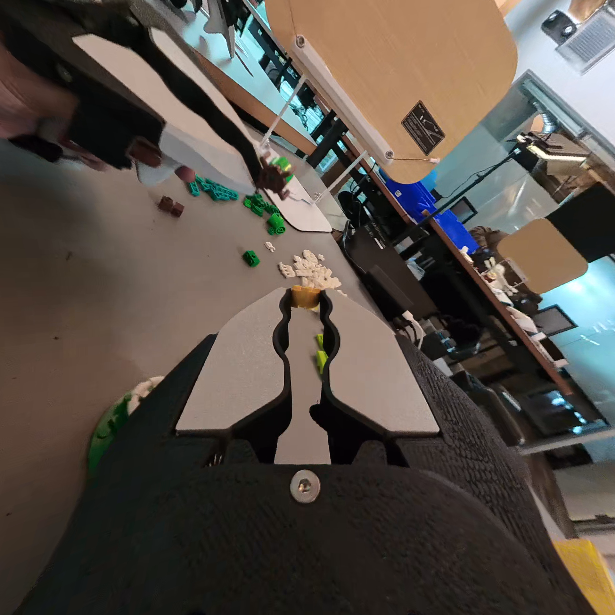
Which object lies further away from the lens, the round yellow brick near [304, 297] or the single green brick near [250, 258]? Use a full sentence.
In this photo, of the round yellow brick near [304, 297] and the single green brick near [250, 258], the more distant one is the single green brick.
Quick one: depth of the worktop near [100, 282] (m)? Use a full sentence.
Along the camera's viewing axis, the worktop near [100, 282] is 0.164 metres out.
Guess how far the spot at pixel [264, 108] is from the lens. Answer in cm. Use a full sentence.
From the viewpoint of this photo, the spot at pixel [264, 108] is 54.4 centimetres away.
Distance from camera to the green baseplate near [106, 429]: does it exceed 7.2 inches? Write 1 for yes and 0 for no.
0
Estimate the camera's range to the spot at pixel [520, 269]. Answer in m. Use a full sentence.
The camera sees the spot at pixel [520, 269] at a depth of 1.354 metres.
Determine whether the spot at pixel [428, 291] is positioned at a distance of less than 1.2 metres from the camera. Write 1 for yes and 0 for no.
0
